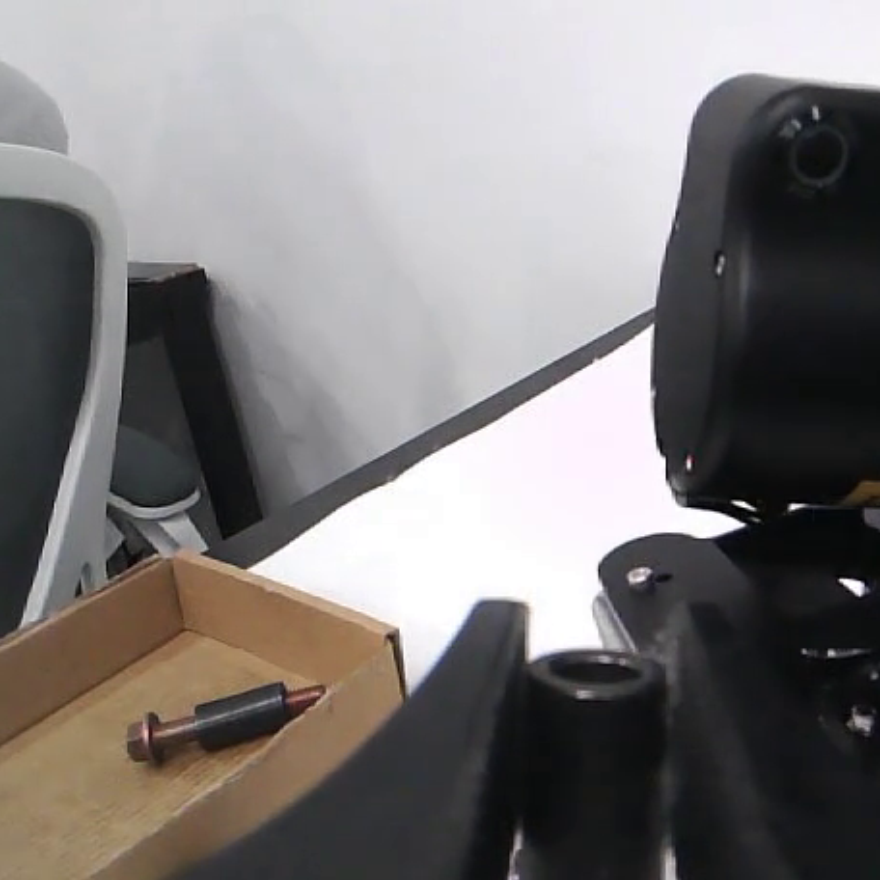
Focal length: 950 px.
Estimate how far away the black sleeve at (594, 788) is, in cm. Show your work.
Actual span ≈ 1.5 cm
Edges: (525, 787), (660, 790)
Span in pixels = sqrt((660 - 525)^2 + (790 - 787)^2) = 135 px
Distance from the camera = focal length * actual span / span in pixels = 950 * 1.5 / 135 = 10.6 cm
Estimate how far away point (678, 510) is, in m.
0.514
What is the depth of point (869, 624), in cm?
18.4
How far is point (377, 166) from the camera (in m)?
1.016
